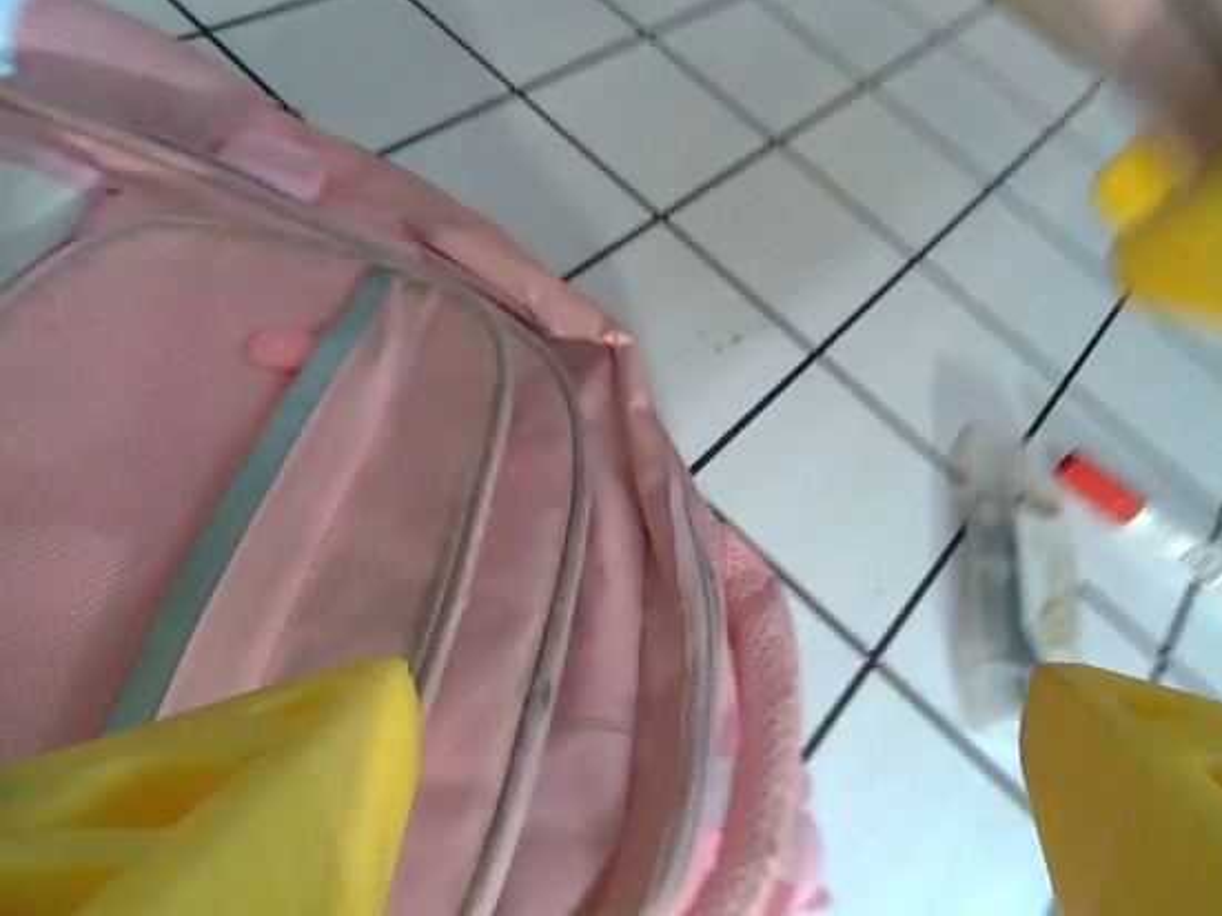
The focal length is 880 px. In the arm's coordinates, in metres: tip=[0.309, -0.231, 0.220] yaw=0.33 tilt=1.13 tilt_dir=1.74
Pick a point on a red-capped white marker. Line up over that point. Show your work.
Red-capped white marker: at (1185, 557)
Going straight down, the gripper lands at: (518, 881)
Gap right in the picture: about 0.295 m
Gap up in the picture: about 0.152 m
Picture right, in the arm's axes = (cos(yaw), sin(yaw)) = (cos(0.33), sin(0.33)) = (0.946, 0.324)
Picture up, in the arm's axes = (-sin(yaw), cos(yaw)) = (-0.324, 0.946)
Move = gap right * picture right + gap up * picture up = 0.295 * (0.946, 0.324) + 0.152 * (-0.324, 0.946) = (0.230, 0.239) m
Goal = tip + move = (0.309, -0.231) + (0.230, 0.239) = (0.539, 0.008) m
Length of the move = sqrt(0.230^2 + 0.239^2) = 0.332 m
Lined up already (within 0.02 m)? 0.332 >= 0.02, so no
